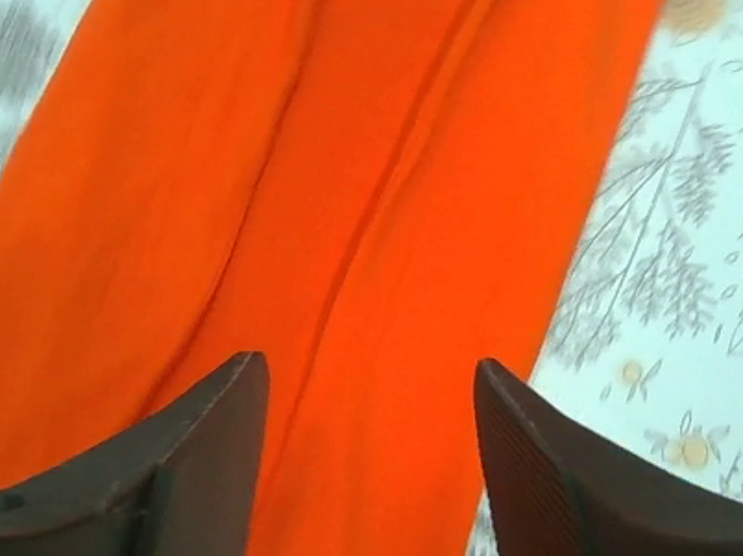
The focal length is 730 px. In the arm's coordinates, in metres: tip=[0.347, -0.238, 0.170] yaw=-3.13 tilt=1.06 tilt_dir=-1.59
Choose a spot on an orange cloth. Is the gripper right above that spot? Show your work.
Orange cloth: pixel (315, 146)
Going straight down, the gripper lands at: (350, 392)
Gap right in the image ≈ -0.016 m
Gap up in the image ≈ 0.105 m
Image right, in the arm's axes = (cos(yaw), sin(yaw)) = (cos(-3.13), sin(-3.13)) = (-1.000, -0.012)
Image up, in the arm's axes = (-sin(yaw), cos(yaw)) = (0.012, -1.000)
Move = gap right × image right + gap up × image up = -0.016 × (-1.000, -0.012) + 0.105 × (0.012, -1.000) = (0.017, -0.105) m
New position = tip + move = (0.347, -0.238) + (0.017, -0.105) = (0.364, -0.343) m
Length of the move = √(0.017² + (-0.105)²) = 0.106 m
Lined up (within 0.02 m)? 0.106 ≥ 0.02, so no
